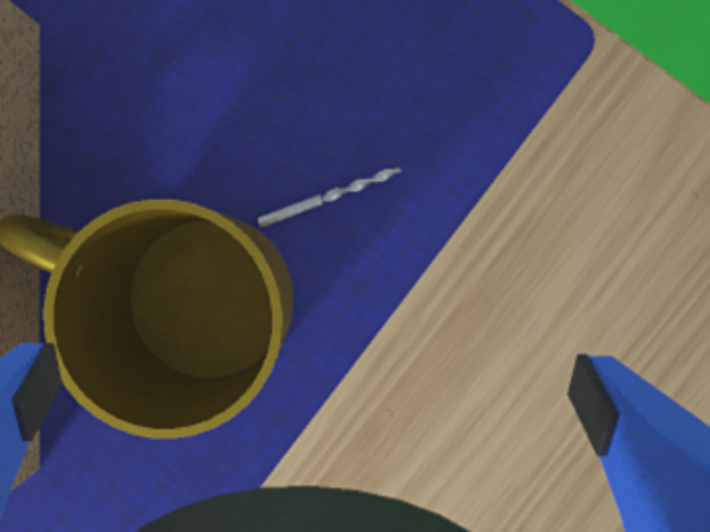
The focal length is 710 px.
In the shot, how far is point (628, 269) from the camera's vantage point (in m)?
0.320

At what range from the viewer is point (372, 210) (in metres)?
0.312

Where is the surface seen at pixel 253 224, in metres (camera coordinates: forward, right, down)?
(0.310, -0.045, -0.018)

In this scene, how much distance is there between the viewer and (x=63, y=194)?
0.306 meters

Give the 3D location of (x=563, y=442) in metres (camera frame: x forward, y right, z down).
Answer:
(0.320, 0.092, 0.079)

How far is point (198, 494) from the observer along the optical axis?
311 millimetres

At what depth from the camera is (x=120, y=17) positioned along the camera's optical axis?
305mm

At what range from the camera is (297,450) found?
31.4 cm

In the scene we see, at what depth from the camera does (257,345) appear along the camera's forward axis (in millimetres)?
307

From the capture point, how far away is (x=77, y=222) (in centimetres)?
30.6
